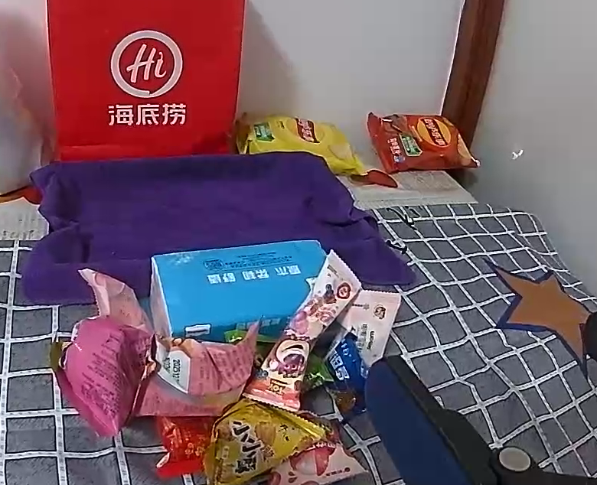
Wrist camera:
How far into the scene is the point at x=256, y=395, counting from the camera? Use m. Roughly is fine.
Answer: 0.30
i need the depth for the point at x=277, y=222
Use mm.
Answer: 541
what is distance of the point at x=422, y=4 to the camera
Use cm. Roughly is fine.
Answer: 72
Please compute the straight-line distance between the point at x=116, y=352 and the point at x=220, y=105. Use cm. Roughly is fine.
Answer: 37
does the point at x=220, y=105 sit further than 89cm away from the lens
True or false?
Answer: false
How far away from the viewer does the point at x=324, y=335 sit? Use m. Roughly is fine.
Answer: 0.37
